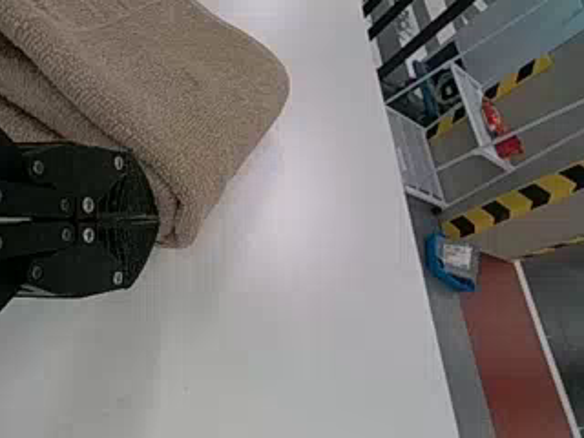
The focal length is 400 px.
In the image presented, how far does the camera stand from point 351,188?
39.9 centimetres

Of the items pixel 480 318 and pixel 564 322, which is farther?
pixel 564 322

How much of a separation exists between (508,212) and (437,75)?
1.046m

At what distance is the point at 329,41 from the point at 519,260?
2804 millimetres

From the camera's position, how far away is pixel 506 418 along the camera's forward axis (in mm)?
1870

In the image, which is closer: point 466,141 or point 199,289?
point 199,289

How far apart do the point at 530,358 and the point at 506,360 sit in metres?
0.299

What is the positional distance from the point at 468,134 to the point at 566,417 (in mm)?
1714

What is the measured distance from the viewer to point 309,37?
47.3cm

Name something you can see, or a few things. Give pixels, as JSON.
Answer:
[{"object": "towel", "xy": [199, 99]}]

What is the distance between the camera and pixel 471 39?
7.696 ft

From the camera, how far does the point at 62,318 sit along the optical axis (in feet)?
0.659

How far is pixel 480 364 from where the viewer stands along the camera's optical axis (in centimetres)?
192.0

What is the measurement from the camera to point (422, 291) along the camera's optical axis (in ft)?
1.301

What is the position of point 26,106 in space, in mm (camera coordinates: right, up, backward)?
(-143, 61, -211)

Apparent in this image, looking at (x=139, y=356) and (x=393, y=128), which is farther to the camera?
(x=393, y=128)

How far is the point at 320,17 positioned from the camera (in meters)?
0.510

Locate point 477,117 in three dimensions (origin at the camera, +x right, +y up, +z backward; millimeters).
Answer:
(869, 475, -1851)
